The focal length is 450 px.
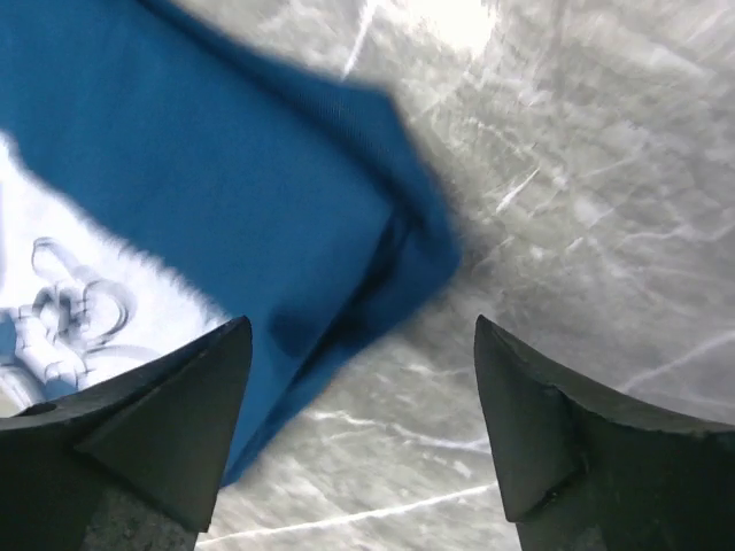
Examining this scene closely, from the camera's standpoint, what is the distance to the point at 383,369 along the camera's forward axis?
183 mm

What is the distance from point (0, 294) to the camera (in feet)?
0.677

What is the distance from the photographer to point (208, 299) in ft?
0.577

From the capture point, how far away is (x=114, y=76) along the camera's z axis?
156 mm

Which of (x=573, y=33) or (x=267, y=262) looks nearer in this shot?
(x=573, y=33)

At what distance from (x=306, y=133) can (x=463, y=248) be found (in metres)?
0.064

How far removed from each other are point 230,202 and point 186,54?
0.165 feet

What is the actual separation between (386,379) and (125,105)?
0.141 m

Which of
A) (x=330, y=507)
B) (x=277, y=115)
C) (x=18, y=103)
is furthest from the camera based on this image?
(x=330, y=507)

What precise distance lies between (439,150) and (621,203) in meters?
0.056

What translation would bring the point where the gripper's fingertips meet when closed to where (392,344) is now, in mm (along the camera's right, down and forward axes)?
(11, 10, 28)

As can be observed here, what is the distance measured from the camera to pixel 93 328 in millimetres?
195

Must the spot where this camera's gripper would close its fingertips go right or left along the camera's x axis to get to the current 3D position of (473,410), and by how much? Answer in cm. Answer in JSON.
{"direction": "right", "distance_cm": 4.3}

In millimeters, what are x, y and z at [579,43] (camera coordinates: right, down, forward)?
(54, -61, 120)

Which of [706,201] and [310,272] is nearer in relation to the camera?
[706,201]

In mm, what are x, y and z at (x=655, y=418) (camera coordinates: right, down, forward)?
(43, 22, 68)

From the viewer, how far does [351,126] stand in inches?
5.76

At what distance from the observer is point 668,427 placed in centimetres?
5.9

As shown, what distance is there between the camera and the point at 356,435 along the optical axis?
0.202 meters

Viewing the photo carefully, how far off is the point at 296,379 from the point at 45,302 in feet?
0.388

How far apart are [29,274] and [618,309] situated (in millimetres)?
235

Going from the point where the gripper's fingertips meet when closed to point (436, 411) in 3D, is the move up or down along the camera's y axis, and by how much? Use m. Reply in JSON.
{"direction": "down", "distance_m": 0.037}

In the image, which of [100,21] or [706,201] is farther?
[100,21]

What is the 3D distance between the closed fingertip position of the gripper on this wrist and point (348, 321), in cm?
2.2

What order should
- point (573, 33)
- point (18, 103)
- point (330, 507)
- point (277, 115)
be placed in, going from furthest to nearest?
point (330, 507), point (18, 103), point (277, 115), point (573, 33)

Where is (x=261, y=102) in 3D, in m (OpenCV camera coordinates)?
(-0.038, -0.056, 0.147)

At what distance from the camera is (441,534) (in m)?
0.208
